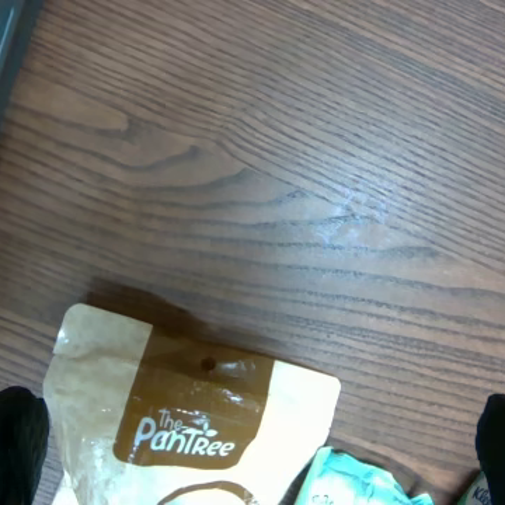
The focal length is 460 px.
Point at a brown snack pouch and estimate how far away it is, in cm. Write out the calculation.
Location: (191, 418)
Endpoints: (43, 393), (302, 467)
Size in pixels = sqrt((302 - 43)^2 + (467 - 393)^2) = 269 px
Real size ≈ 14.3 cm
Distance = focal length * real size / size in pixels = 460 * 14.3 / 269 = 24.5 cm
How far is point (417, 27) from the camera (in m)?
0.247
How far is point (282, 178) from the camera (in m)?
0.251
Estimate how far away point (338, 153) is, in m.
0.251
